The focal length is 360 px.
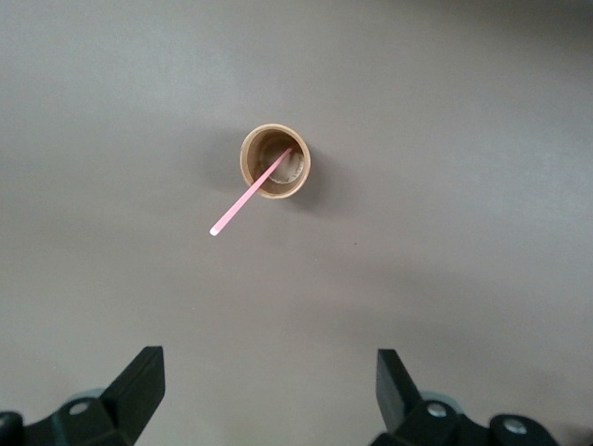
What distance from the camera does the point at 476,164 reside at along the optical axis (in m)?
0.52

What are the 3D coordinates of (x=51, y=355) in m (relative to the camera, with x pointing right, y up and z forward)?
(-0.409, -0.222, 0.600)

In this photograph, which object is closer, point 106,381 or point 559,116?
point 559,116

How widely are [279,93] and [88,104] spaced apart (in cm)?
28.0

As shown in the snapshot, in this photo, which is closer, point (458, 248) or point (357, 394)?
point (458, 248)

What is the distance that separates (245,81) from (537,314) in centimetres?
56.4

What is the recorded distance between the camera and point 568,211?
52.6 cm

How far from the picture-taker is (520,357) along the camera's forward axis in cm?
56.8

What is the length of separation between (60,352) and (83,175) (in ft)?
0.99

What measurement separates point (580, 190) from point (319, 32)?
1.439 ft

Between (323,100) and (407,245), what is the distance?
0.25 m

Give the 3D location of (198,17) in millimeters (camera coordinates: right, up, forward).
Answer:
(-135, 285, 500)

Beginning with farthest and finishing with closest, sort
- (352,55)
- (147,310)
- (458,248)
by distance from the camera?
(147,310)
(458,248)
(352,55)

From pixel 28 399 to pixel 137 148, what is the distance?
0.48 m

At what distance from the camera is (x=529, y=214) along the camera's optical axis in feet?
1.74

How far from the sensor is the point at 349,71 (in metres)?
0.51

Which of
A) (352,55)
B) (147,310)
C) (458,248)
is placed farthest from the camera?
(147,310)

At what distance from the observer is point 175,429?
2.023 feet

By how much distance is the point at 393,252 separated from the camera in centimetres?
54.7

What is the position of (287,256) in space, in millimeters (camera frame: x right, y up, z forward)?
(-14, -51, 555)

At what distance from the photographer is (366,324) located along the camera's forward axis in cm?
56.9

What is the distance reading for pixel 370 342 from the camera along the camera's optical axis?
0.57m
